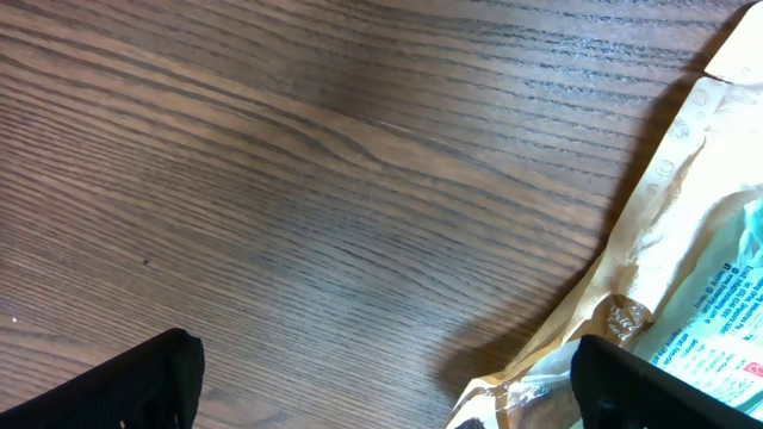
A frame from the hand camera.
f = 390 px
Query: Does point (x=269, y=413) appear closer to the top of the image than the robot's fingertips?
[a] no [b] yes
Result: [a] no
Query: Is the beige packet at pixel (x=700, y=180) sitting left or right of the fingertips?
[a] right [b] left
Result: [a] right
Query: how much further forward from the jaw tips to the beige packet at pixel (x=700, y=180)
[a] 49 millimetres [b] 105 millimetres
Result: [a] 49 millimetres
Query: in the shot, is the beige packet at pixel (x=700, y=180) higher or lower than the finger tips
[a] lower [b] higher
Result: [b] higher
